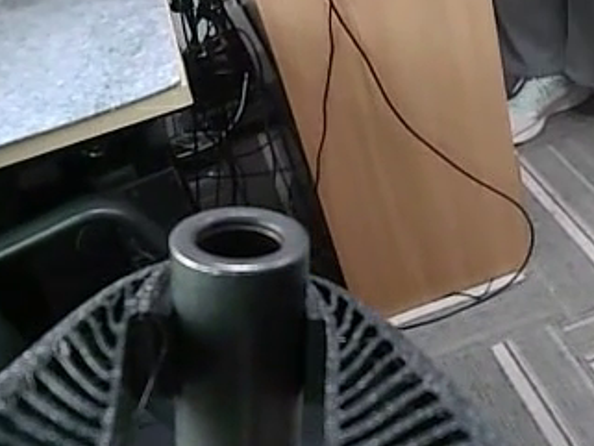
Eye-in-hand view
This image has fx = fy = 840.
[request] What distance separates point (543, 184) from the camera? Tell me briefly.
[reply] 153.5 cm from the camera.
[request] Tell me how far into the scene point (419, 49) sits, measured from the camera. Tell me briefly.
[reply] Somewhere near 100.6 cm.
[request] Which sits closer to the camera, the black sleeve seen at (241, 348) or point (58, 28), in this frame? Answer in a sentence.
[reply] That would be the black sleeve seen at (241, 348).
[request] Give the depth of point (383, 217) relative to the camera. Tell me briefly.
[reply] About 115.8 cm from the camera.
